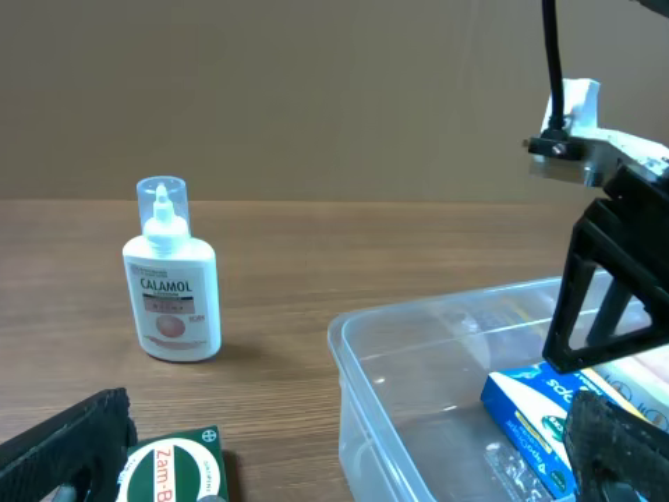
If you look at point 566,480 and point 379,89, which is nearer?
point 566,480

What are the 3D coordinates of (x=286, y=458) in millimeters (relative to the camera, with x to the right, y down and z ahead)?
(-30, 129, 281)

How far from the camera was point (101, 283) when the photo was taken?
1.414 feet

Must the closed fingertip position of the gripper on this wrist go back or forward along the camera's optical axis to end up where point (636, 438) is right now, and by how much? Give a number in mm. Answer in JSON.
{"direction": "back", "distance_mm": 25}

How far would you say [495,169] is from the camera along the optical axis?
65.3 centimetres

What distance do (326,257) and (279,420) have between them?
22.5cm

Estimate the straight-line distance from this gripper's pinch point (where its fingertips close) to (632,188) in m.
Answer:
0.158

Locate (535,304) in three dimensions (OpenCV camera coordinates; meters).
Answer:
(0.136, 0.036, 0.300)

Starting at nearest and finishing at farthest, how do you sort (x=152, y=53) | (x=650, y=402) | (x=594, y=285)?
(x=594, y=285)
(x=650, y=402)
(x=152, y=53)

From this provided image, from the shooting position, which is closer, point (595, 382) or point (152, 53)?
point (595, 382)

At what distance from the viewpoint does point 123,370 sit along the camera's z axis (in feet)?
1.103

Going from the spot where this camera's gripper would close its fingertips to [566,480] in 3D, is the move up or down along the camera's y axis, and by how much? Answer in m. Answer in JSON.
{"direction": "down", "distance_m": 0.098}

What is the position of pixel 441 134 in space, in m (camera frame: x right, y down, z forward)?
(0.146, -0.159, 0.615)

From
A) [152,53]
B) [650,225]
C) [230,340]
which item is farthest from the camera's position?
[152,53]

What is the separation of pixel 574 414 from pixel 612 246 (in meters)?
0.124

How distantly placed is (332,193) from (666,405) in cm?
45.3

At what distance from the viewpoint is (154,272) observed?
0.303 meters

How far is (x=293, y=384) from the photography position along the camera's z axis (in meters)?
0.335

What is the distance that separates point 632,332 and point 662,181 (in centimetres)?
6.6

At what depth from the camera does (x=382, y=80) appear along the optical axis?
0.568 metres

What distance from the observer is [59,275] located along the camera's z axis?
0.438 metres

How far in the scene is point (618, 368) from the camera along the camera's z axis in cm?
31.4

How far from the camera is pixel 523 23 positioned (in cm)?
55.5

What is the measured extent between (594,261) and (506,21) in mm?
464

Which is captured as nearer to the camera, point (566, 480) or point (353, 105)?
point (566, 480)

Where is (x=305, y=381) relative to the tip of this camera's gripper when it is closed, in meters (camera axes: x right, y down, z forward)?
(-0.024, 0.063, 0.244)

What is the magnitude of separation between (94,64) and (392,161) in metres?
0.377
